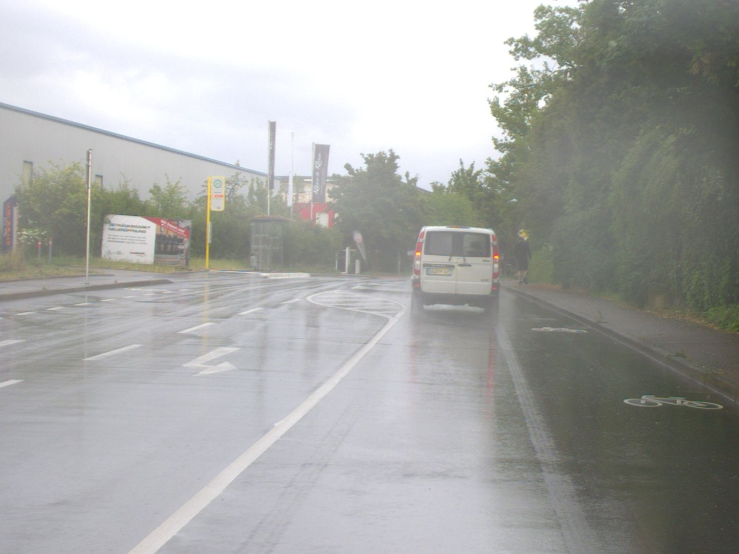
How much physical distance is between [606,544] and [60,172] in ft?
181

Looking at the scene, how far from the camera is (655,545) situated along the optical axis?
919 cm

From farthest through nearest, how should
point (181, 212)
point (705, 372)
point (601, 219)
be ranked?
point (181, 212) → point (601, 219) → point (705, 372)

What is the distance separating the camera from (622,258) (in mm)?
47332

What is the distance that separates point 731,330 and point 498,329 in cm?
653

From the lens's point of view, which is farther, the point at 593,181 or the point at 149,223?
the point at 149,223

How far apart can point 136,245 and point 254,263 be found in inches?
586

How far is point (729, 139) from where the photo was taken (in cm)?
2618

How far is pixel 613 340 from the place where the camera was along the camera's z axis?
1283 inches

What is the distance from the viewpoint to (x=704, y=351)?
24687 millimetres

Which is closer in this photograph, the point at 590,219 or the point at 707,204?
the point at 707,204

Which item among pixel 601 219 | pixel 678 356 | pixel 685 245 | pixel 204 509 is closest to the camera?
pixel 204 509

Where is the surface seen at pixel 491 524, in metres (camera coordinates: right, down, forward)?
(0.69, 1.39, 9.91)

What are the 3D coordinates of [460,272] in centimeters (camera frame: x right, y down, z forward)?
(184, -10, 3548)

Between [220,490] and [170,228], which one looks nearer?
[220,490]

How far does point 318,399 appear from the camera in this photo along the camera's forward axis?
1654 cm

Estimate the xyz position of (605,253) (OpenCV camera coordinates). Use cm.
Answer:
(650, -63, 4803)

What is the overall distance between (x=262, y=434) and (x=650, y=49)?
49.4 ft

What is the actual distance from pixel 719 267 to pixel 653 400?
49.5ft

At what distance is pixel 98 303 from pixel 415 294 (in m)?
6.41

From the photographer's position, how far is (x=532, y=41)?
74.7m

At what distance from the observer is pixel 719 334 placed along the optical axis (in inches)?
1124

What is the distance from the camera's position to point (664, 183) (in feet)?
119
